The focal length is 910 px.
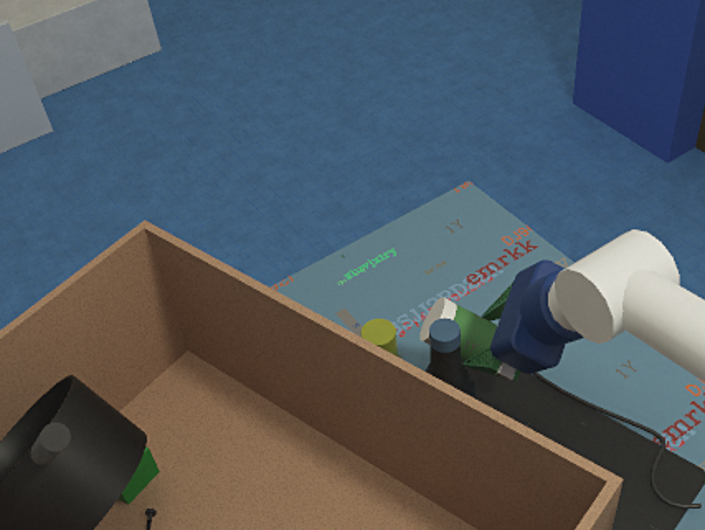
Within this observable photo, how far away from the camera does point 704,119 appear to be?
2709mm

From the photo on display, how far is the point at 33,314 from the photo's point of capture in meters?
0.96

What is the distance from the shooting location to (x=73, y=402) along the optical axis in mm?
877

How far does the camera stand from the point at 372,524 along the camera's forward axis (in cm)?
98.5

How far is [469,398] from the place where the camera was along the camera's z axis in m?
0.83

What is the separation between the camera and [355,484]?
3.357ft

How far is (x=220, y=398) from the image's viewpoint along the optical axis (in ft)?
3.71
